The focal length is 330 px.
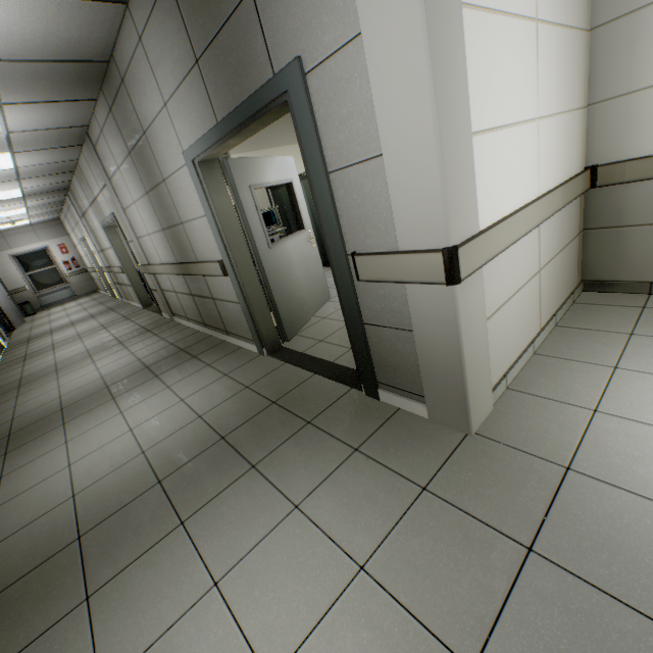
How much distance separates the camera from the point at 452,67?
1361 millimetres

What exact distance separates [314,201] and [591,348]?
7.45 feet

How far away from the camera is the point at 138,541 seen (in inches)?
74.5

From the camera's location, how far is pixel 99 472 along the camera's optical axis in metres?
2.58

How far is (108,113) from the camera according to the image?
13.5 ft

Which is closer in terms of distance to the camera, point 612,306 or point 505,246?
point 505,246

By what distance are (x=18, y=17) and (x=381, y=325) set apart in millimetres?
3573

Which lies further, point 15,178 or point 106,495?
point 15,178

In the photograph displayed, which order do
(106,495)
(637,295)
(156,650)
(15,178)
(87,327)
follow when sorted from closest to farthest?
(156,650) < (106,495) < (637,295) < (15,178) < (87,327)

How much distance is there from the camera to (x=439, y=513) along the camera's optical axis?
1584 mm

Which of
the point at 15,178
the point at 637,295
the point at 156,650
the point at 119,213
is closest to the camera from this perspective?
the point at 156,650

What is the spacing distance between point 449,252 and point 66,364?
6.50 m

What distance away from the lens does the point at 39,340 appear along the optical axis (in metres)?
8.16

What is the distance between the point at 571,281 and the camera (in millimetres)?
3027

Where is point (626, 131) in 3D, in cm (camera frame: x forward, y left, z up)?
(256, -235, 153)

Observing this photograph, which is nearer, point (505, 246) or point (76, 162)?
point (505, 246)

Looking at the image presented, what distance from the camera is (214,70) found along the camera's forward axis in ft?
7.38

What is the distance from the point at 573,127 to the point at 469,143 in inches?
67.9

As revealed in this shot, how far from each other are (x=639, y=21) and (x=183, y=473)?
4518mm

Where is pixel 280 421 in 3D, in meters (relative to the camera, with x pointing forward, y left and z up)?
(2.57, 0.37, -0.75)

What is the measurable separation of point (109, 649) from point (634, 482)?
8.01 feet

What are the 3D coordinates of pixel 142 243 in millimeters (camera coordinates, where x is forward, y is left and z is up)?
(5691, 3210, 1450)

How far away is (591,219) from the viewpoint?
2.95 meters
